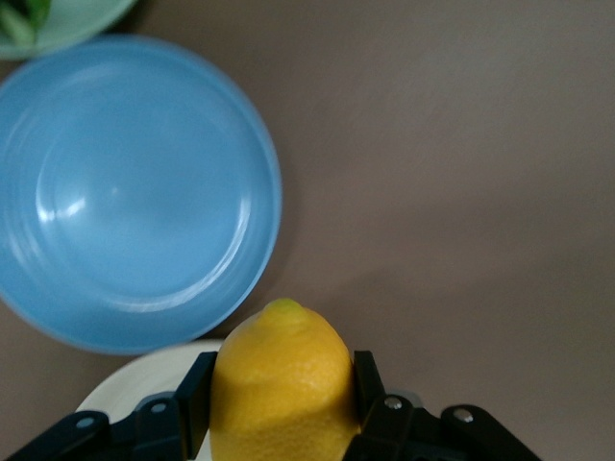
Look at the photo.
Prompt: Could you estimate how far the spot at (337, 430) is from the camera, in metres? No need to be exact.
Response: 0.12 metres

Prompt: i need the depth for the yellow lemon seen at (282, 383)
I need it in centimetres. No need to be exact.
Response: 12 centimetres

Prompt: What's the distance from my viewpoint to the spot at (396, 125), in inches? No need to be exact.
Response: 10 inches

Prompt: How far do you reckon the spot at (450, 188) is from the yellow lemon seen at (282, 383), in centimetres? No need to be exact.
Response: 19 centimetres

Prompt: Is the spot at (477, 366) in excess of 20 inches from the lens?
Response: no

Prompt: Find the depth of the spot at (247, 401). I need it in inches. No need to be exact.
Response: 5 inches

